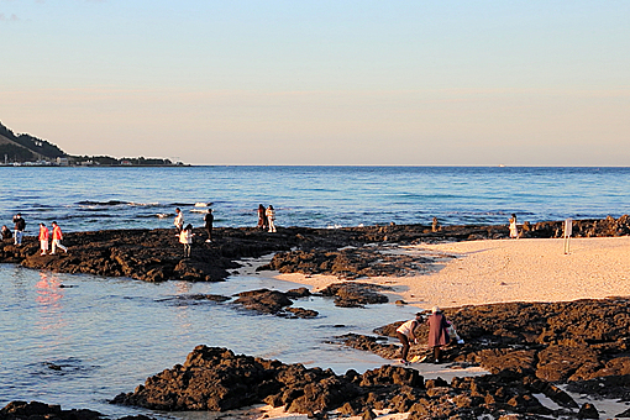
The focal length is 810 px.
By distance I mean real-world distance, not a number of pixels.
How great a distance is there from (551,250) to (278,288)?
14327 millimetres

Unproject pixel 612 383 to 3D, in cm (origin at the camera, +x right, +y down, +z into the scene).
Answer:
(519, 308, 1504)

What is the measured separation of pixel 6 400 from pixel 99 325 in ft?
23.6

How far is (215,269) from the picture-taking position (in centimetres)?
3098

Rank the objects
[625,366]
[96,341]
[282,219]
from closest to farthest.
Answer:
[625,366] → [96,341] → [282,219]

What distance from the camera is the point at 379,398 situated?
1345 centimetres

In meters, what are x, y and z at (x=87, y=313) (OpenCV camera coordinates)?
(-6.60, 3.00, 22.72)

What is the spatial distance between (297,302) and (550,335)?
8595 millimetres

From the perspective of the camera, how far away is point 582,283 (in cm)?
2732

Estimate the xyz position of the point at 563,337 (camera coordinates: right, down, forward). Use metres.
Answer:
(5.50, 2.87, 18.90)

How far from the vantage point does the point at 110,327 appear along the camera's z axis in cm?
2065

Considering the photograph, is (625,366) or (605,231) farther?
(605,231)

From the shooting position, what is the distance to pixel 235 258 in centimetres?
3551

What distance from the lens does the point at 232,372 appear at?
14.2 metres

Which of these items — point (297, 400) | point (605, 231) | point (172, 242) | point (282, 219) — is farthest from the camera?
point (282, 219)

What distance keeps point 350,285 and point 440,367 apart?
10.5 m

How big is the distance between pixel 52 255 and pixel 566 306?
21.4 meters

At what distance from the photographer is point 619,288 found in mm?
26170

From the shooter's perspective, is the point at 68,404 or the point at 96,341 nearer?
the point at 68,404

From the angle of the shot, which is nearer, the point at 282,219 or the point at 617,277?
the point at 617,277

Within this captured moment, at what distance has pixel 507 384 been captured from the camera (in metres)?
14.6

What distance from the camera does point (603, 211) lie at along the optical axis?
252ft

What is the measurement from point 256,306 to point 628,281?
40.4ft
